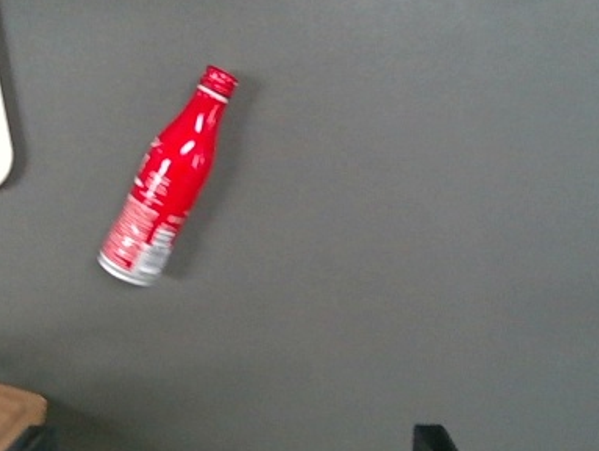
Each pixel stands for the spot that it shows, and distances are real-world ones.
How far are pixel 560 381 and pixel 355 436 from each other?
0.652ft

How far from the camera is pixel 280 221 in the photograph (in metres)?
0.534

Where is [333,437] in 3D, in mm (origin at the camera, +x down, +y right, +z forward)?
(201, 32, 572)

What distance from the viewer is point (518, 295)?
1.832 feet

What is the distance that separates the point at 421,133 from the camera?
528 millimetres

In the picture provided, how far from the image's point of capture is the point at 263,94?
0.515 metres

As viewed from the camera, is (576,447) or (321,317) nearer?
(321,317)

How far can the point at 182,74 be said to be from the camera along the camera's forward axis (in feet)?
1.670

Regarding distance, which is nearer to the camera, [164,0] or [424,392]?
[164,0]

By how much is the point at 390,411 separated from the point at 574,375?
176 mm

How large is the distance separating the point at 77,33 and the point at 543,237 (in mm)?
443

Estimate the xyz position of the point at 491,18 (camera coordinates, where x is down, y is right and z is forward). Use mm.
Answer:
(-174, 161, 515)

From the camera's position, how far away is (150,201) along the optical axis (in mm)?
469

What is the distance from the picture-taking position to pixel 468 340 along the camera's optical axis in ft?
1.847

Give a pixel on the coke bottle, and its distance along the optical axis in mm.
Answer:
[166, 179], 468 mm

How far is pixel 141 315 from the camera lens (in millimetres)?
542

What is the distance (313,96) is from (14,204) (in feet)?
0.915

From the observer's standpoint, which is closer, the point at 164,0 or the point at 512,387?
the point at 164,0
